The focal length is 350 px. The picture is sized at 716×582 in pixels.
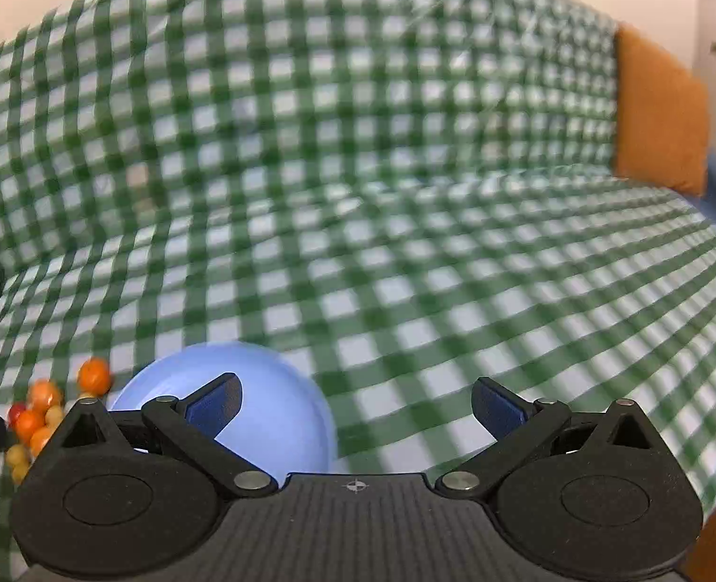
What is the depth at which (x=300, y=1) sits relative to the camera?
1.346ft

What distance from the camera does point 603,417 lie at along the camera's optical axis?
0.070 metres

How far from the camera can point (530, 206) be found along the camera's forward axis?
55.8 centimetres

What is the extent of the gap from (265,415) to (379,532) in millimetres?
245

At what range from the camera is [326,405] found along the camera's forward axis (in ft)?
0.917

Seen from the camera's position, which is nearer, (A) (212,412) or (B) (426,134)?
(A) (212,412)

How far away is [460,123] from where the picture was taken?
576mm

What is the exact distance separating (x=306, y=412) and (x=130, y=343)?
212mm

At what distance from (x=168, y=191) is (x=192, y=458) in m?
0.531

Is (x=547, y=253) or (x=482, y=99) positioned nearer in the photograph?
(x=547, y=253)

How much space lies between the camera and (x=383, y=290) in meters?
0.383

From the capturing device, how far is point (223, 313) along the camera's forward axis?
0.353 m

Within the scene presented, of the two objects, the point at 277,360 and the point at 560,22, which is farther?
the point at 560,22

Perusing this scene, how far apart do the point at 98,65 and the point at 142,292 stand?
0.370 metres

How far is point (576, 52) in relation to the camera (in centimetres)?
58.0

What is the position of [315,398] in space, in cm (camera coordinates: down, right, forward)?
(8.2, -3.3, 26.2)

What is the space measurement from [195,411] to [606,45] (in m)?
1.102

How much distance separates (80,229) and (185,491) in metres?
0.591

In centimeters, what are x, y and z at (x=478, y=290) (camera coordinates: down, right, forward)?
(-0.1, 13.7, 38.6)

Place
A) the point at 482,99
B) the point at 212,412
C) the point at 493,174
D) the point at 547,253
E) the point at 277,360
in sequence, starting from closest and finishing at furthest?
the point at 212,412, the point at 277,360, the point at 547,253, the point at 482,99, the point at 493,174

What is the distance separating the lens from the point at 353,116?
522mm

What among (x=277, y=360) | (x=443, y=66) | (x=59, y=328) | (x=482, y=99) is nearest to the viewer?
(x=277, y=360)

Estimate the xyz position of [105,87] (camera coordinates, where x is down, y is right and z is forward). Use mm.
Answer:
(-305, -376, 360)
